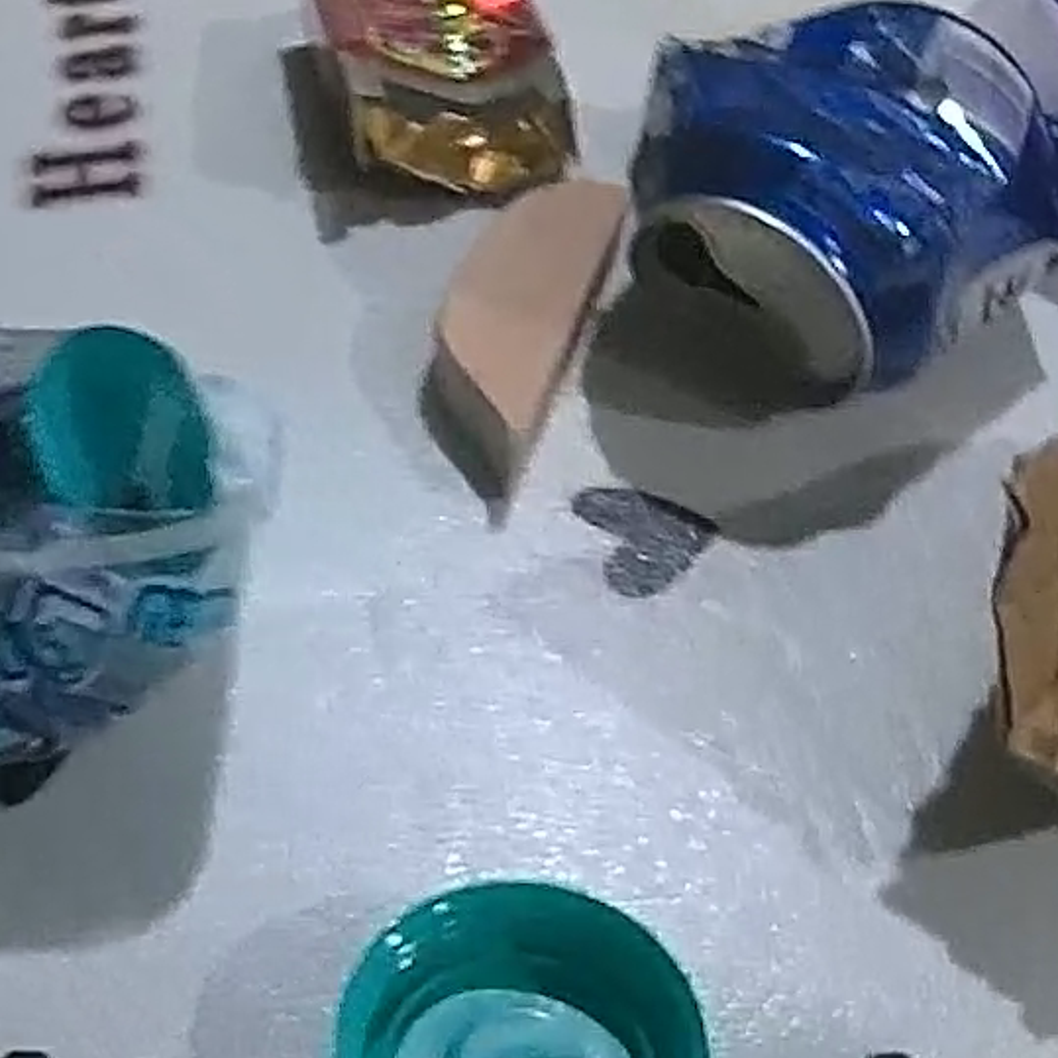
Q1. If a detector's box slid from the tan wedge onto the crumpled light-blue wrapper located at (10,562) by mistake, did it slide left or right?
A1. left

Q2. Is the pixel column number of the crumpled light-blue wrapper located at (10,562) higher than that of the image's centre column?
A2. no

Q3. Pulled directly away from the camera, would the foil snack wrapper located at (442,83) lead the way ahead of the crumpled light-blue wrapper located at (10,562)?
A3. yes

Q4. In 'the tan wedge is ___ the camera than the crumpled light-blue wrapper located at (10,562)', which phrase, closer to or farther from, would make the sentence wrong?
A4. closer to

